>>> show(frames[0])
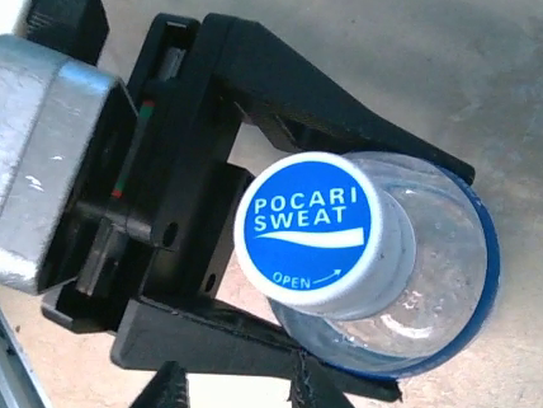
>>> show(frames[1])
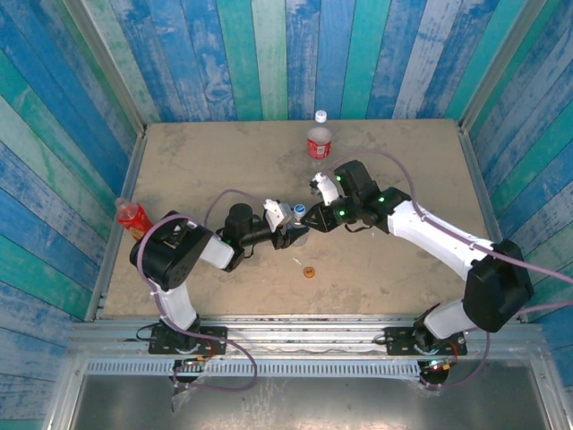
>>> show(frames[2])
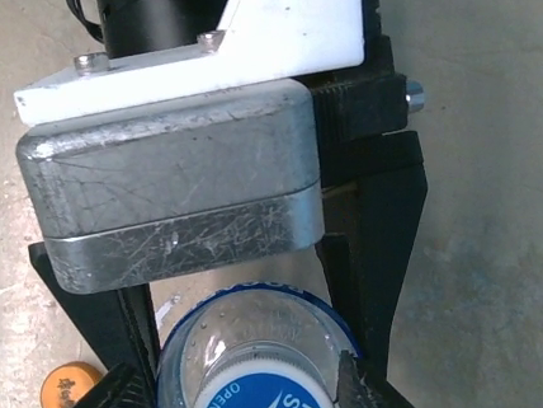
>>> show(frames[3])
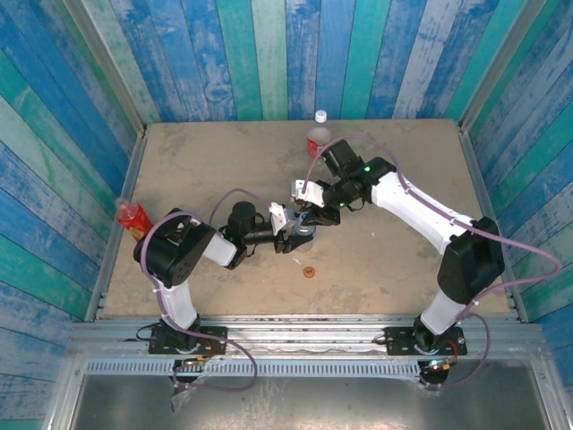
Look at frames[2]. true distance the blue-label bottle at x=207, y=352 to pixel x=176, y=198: 6.1 centimeters
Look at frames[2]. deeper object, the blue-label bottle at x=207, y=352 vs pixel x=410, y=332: Pixel x=410, y=332
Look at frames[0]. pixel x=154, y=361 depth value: 14.2 centimeters
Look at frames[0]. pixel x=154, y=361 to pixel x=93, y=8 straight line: 9.6 centimeters
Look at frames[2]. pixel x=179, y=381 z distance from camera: 12.7 centimeters
